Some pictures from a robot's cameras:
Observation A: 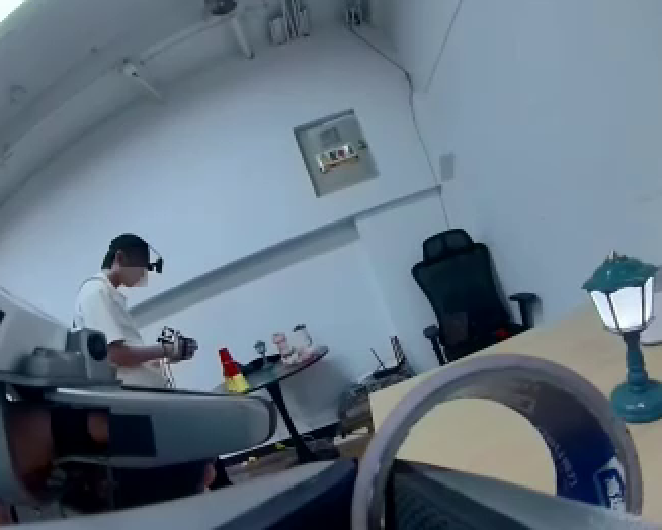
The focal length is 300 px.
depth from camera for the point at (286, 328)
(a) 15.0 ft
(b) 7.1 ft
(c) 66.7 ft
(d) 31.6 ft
(b)
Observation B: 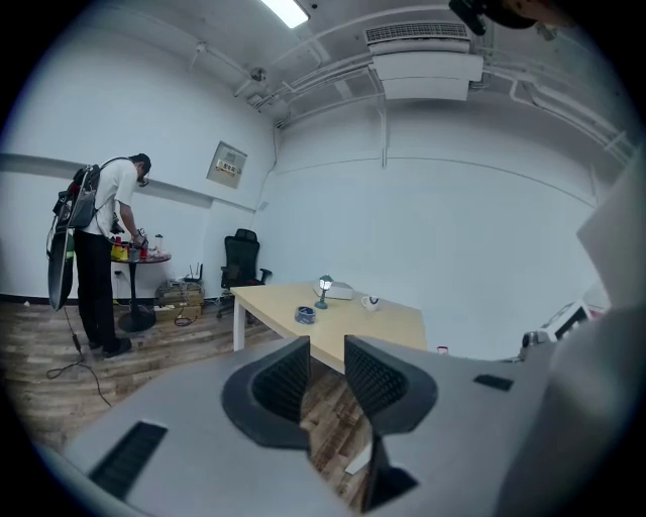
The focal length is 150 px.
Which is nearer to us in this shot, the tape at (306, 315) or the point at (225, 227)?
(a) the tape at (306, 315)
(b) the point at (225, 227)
(a)
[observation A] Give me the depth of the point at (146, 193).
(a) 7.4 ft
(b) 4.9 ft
(a)
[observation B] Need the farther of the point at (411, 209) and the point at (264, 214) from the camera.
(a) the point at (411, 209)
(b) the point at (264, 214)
(b)
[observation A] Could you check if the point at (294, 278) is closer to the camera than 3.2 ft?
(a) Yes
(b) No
(b)
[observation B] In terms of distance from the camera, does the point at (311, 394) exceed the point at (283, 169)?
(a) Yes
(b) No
(b)
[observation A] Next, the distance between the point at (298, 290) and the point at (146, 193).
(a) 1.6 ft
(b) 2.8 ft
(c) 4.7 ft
(c)
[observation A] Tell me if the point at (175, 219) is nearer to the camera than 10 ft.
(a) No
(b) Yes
(b)
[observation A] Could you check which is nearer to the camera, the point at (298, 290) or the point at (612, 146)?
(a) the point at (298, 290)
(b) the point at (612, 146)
(b)
